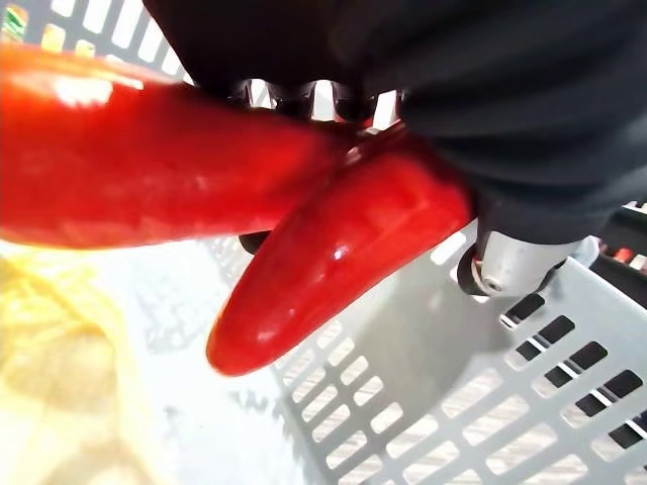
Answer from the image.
How far away does the surface at <174, 116> sit from the point where this was shot? Round it.
=> 7 cm
I wonder if the surface at <503, 392> is further away from the camera than the surface at <298, 400>. (yes/no)
=> No
What's the z-distance of the surface at <509, 204> from the camera? Round it.
=> 7 cm
Say the depth of the surface at <69, 168>. Round it.
=> 6 cm
Report the depth value at the surface at <207, 45>. Round it.
=> 6 cm
What's the z-distance of the surface at <509, 244> from the camera? Round it.
=> 8 cm
